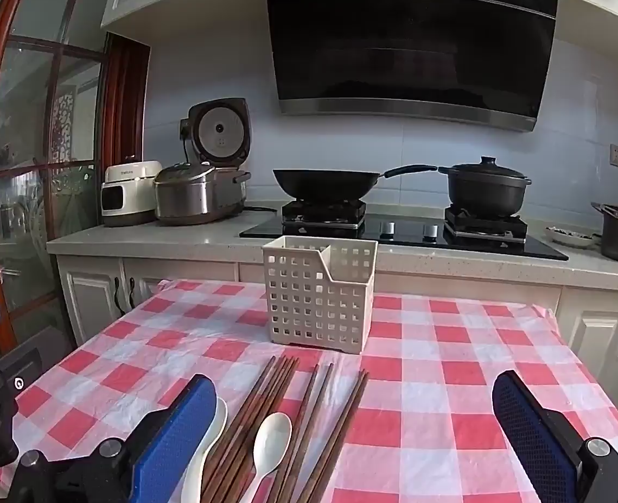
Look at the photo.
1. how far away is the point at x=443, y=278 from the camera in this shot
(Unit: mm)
638 millimetres
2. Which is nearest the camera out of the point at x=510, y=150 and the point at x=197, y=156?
the point at x=510, y=150
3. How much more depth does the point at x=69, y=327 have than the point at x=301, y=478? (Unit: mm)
829 millimetres
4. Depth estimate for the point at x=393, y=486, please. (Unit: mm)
228 millimetres
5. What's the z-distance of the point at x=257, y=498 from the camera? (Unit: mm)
223 millimetres
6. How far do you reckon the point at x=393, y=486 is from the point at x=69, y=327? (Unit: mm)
1344 millimetres
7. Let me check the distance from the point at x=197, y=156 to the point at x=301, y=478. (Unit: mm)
1251 millimetres
